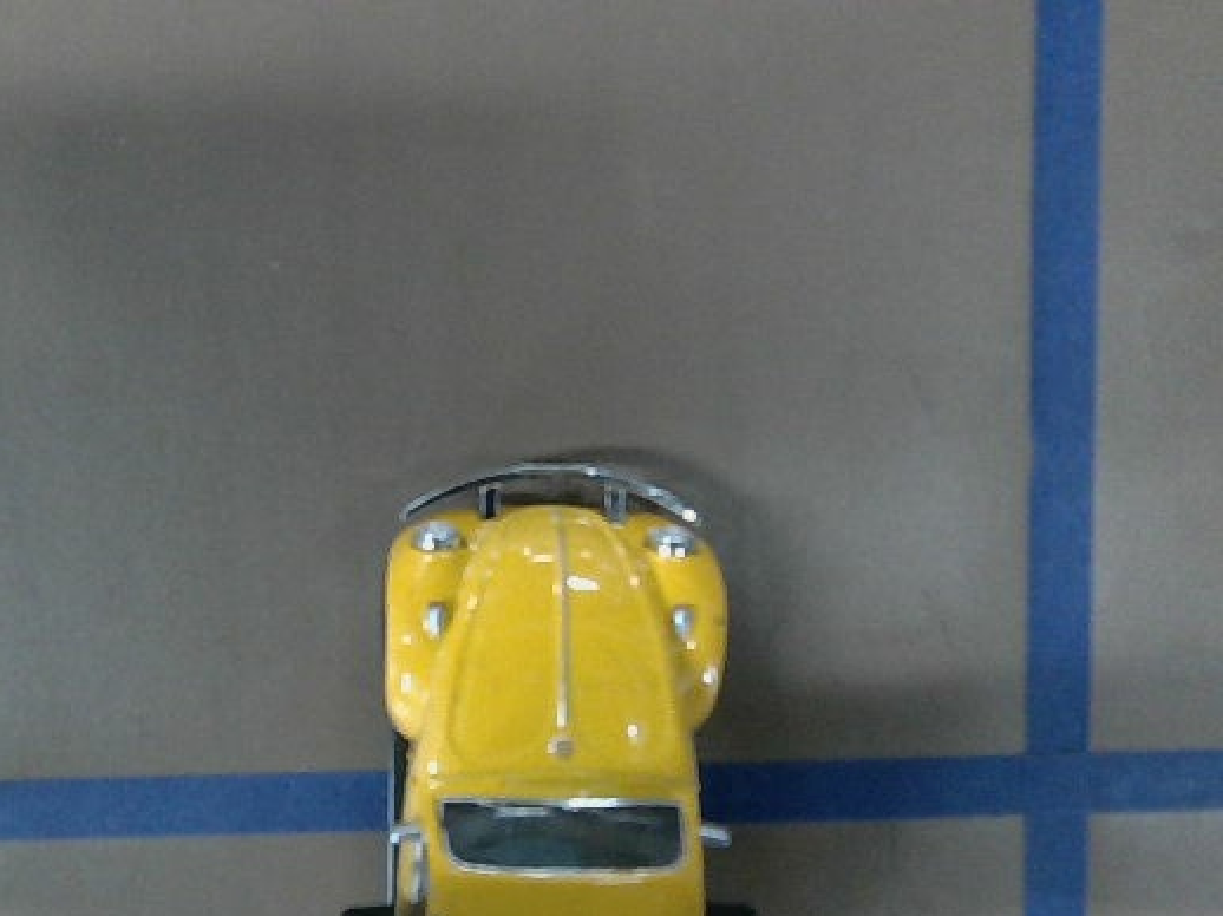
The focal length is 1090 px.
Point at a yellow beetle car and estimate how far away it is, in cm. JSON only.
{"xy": [553, 612], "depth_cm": 14.4}
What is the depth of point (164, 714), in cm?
17.6
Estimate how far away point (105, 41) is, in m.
0.166
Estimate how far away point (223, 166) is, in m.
0.168
